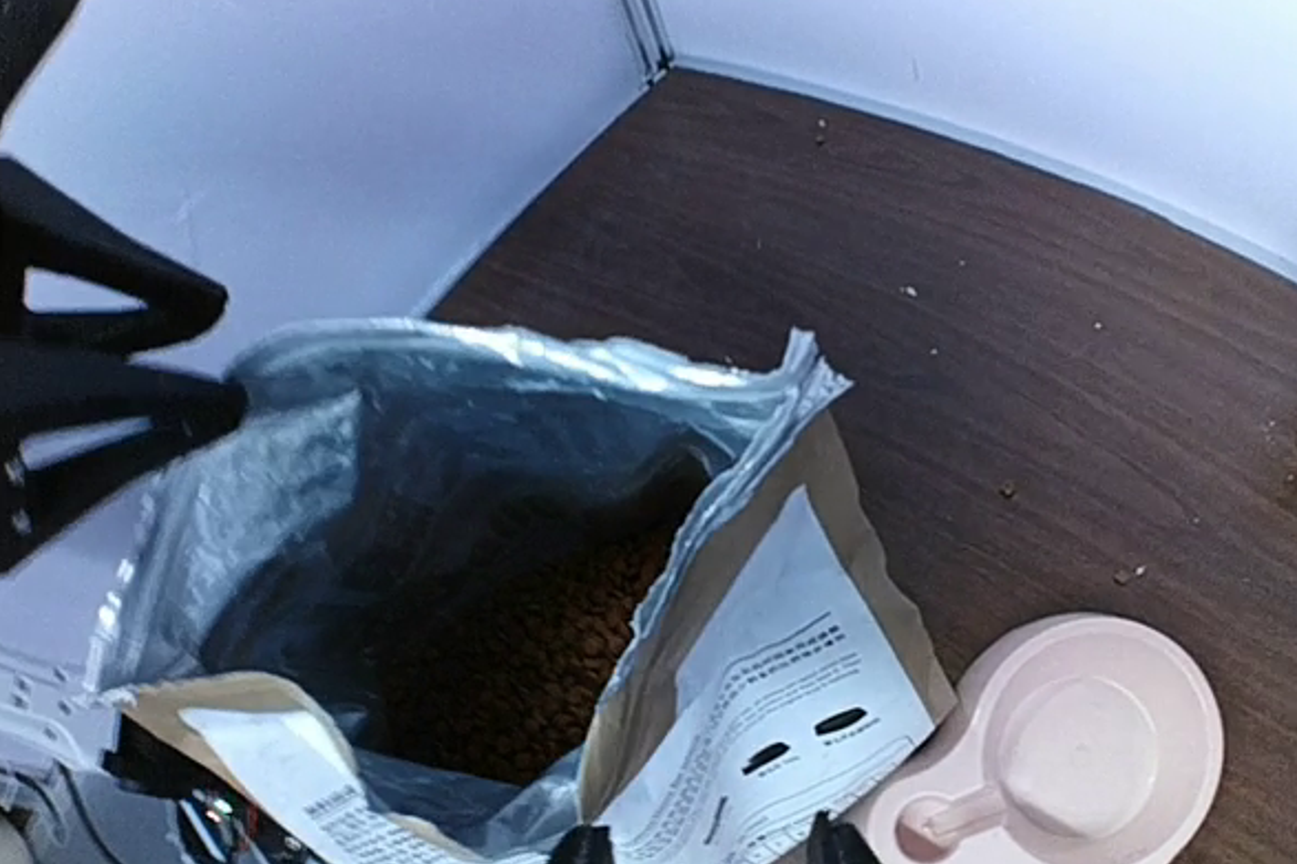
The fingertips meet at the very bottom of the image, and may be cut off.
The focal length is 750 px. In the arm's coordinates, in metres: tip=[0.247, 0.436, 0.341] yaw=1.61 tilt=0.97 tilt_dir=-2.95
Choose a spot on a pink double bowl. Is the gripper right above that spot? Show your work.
Pink double bowl: pixel (1028, 831)
Going straight down, the gripper lands at: (846, 853)
Error right in the picture: about 0.095 m
Error up in the picture: about -0.001 m
Picture right, in the arm's axes = (cos(yaw), sin(yaw)) = (cos(1.61), sin(1.61)) = (-0.039, 0.999)
Picture up, in the arm's axes = (-sin(yaw), cos(yaw)) = (-0.999, -0.039)
Move = error right * picture right + error up * picture up = 0.095 * (-0.039, 0.999) + (-0.001) * (-0.999, -0.039) = (-0.003, 0.095) m
New position = tip + move = (0.247, 0.436) + (-0.003, 0.095) = (0.244, 0.531) m
Distance to move = sqrt((-0.003)^2 + 0.095^2) = 0.095 m
Lined up (within 0.02 m)? 0.095 >= 0.02, so no
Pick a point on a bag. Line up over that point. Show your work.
Bag: pixel (306, 527)
Going straight down, the gripper lands at: (846, 853)
Error right in the picture: about -0.134 m
Error up in the picture: about 0.087 m
Picture right, in the arm's axes = (cos(yaw), sin(yaw)) = (cos(1.61), sin(1.61)) = (-0.039, 0.999)
Picture up, in the arm's axes = (-sin(yaw), cos(yaw)) = (-0.999, -0.039)
Move = error right * picture right + error up * picture up = -0.134 * (-0.039, 0.999) + 0.087 * (-0.999, -0.039) = (-0.082, -0.137) m
New position = tip + move = (0.247, 0.436) + (-0.082, -0.137) = (0.165, 0.299) m
Distance to move = sqrt((-0.082)^2 + (-0.137)^2) = 0.160 m
Lined up already (within 0.02 m)? 0.160 >= 0.02, so no
